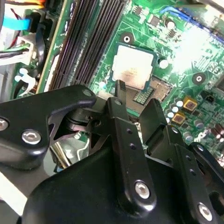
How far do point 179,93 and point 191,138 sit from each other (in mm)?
56

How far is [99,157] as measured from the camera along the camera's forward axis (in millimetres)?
75

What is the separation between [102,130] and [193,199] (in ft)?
0.18

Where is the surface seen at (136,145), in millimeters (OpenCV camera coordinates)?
(11, 15, 82)

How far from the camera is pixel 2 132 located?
0.06m

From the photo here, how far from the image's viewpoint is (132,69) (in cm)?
16.0

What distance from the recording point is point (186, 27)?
0.472ft

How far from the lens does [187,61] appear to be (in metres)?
0.16

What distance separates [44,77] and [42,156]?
0.296ft

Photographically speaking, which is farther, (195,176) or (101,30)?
(101,30)

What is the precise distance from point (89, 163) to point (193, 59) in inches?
5.30

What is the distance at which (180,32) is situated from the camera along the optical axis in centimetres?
14.6

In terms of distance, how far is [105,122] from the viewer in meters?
0.10

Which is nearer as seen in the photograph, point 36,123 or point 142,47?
point 36,123

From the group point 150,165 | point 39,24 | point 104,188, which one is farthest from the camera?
point 39,24

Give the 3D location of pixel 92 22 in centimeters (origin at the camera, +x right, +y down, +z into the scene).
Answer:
(-1.5, -7.1, 14.5)

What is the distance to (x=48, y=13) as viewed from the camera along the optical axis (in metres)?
0.14

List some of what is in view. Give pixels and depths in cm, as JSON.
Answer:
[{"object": "cpu", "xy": [134, 70], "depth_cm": 15.9}]
